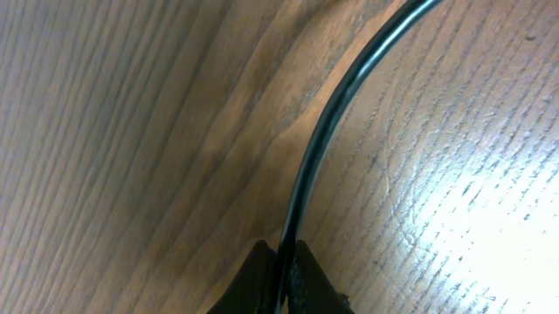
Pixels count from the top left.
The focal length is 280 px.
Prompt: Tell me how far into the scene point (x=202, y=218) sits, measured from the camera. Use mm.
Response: 121 millimeters.

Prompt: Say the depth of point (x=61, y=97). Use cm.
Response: 13.5 centimeters.

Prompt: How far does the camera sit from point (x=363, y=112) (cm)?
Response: 10.0 centimeters.

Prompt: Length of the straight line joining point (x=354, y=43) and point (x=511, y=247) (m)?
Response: 0.087 meters.

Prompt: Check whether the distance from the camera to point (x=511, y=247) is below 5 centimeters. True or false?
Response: False.

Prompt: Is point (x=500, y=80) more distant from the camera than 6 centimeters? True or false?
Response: True.

